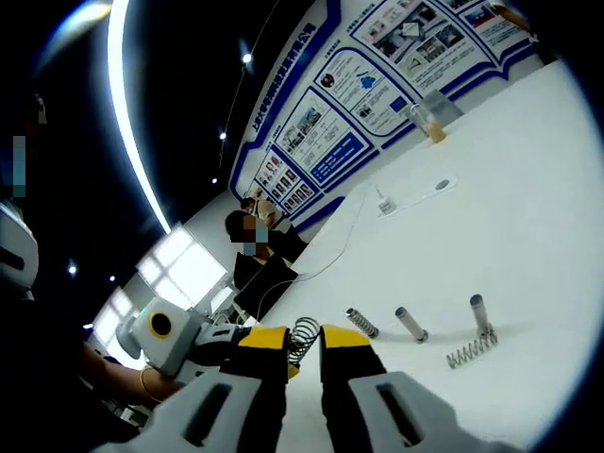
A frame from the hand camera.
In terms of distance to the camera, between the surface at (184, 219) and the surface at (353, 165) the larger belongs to the surface at (184, 219).
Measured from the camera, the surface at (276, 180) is 3.57 metres away.
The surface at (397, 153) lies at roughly 1.99 metres from the camera.
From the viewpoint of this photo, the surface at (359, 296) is 0.34 metres away.
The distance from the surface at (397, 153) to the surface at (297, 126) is 1.38 metres.
